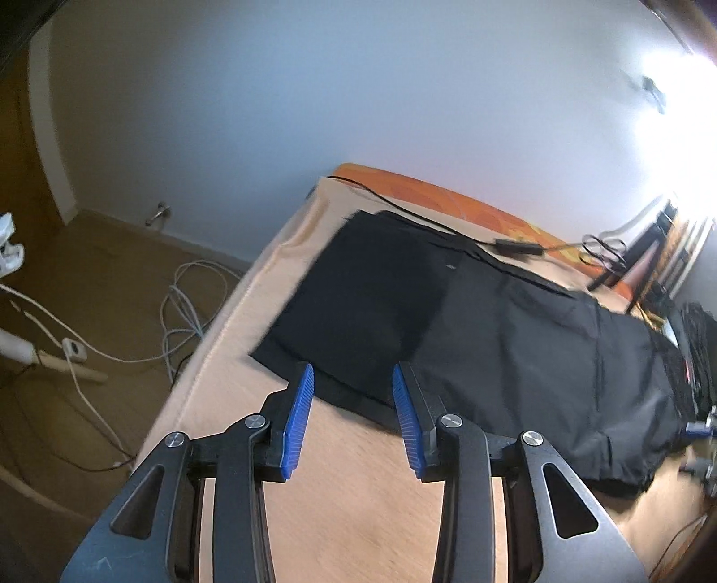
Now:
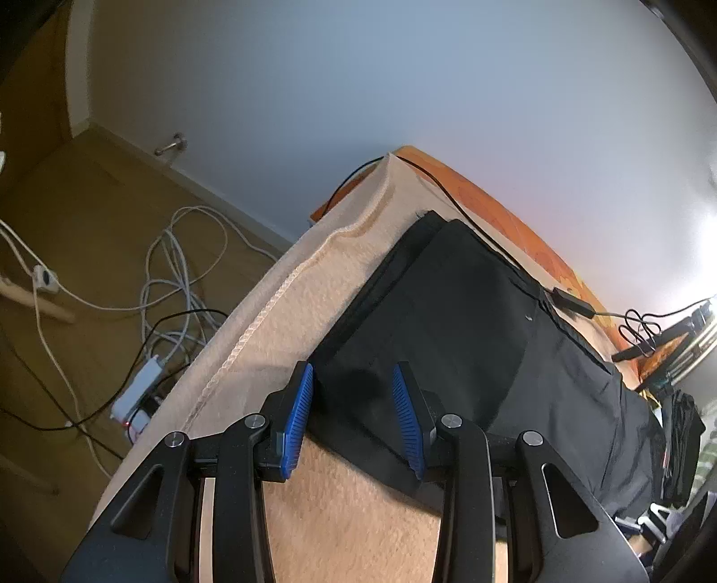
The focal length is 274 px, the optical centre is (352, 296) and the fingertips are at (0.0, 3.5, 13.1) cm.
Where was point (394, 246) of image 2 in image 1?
[326, 244]
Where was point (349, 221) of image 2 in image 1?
[291, 235]
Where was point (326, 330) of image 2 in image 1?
[280, 310]
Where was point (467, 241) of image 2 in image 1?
[390, 225]
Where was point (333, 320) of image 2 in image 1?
[285, 303]
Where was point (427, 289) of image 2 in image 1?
[353, 268]
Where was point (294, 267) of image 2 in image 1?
[255, 276]
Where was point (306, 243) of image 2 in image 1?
[261, 259]
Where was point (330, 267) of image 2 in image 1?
[281, 270]
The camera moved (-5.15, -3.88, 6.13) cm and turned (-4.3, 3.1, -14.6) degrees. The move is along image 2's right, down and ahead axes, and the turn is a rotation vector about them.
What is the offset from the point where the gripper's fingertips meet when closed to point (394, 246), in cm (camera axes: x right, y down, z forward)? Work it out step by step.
Match in image 1: (326, 244)
Lens distortion: small
With the camera's turn undone = (326, 244) rotated by (4.3, -3.1, 14.6) degrees = (327, 215)
Parallax in x = 327 - 394 = -67 px
Pixels from centre = 327 - 352 = -25 px
Depth = (focal length * move right - pixels from centre * move ahead) / parallax = (274 * (-5.15) - (-25) * 6.13) / (-67) = (-1411.1 - (-153.25)) / (-67) = -1257.85 / (-67) = 18.8 cm
Right of the camera = (x - centre x) * depth / focal length = (394 - 352) * 18.8 / 274 = 2.9 cm
Down from the camera = (y - centre y) * depth / focal length = (246 - 296) * 18.8 / 274 = -3.4 cm
Offset = (right, down, depth) - fingertips = (2.9, -3.4, 18.8) - (0.0, 3.5, 13.1) = (2.9, -6.9, 5.7) cm
Would the fingertips close on that exact spot? no
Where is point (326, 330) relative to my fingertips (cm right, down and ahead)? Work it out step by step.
Match in image 1: (280, 310)
Lens distortion: small
With the camera's turn undone = (280, 310) rotated by (4.3, -3.1, 14.6) degrees = (265, 269)
Parallax in x = 265 - 326 = -61 px
Pixels from centre = 265 - 352 = -87 px
Depth = (focal length * move right - pixels from centre * move ahead) / parallax = (274 * (-5.15) - (-87) * 6.13) / (-61) = (-1411.1 - (-533.31)) / (-61) = -877.79 / (-61) = 14.4 cm
Right of the camera = (x - centre x) * depth / focal length = (326 - 352) * 14.4 / 274 = -1.4 cm
Down from the camera = (y - centre y) * depth / focal length = (330 - 296) * 14.4 / 274 = 1.8 cm
Offset = (right, down, depth) - fingertips = (-1.4, 1.8, 14.4) - (0.0, 3.5, 13.1) = (-1.4, -1.7, 1.3) cm
Would the fingertips close on that exact spot? no
